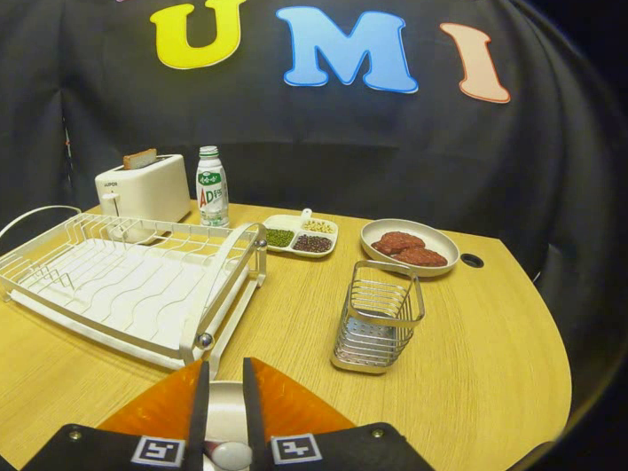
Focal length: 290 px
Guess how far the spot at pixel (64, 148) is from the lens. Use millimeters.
721
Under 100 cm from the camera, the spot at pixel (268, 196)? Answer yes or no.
yes
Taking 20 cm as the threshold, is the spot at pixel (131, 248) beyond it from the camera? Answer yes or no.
yes
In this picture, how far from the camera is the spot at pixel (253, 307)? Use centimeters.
36.0
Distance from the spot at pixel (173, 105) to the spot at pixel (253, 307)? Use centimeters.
70.5
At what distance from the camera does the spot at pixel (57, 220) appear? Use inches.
30.0
